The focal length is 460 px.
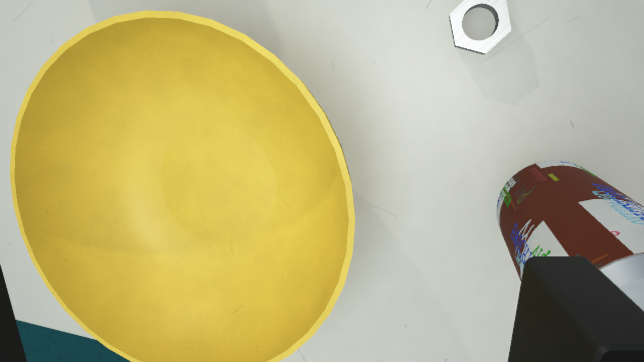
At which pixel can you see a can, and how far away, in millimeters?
(574, 222), 150 millimeters

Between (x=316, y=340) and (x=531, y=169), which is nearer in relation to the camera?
(x=531, y=169)

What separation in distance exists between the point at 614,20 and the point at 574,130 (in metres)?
0.05

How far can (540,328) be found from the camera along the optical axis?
0.07 m

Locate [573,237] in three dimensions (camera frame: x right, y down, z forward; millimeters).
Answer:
(77, 17, 141)

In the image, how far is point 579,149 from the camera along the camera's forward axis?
0.23 metres

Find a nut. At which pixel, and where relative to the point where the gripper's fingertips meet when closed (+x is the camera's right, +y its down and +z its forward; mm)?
[499,24], offset (93, -96, 140)

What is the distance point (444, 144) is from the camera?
0.812ft

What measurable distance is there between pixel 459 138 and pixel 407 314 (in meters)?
0.11

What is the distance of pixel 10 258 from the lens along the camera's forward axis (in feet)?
1.11

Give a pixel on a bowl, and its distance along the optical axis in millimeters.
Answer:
[182, 191], 288 millimeters

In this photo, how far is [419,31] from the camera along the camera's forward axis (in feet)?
0.78

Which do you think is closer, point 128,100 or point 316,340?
point 128,100

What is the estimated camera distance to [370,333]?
283 millimetres

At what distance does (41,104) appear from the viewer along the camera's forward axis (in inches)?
9.52

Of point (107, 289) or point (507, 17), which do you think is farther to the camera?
point (107, 289)

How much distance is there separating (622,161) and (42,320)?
0.40 metres

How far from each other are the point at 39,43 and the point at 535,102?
0.30 m

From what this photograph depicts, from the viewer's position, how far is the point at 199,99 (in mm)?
268

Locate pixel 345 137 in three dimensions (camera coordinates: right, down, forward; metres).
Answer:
(0.013, -0.025, 0.259)
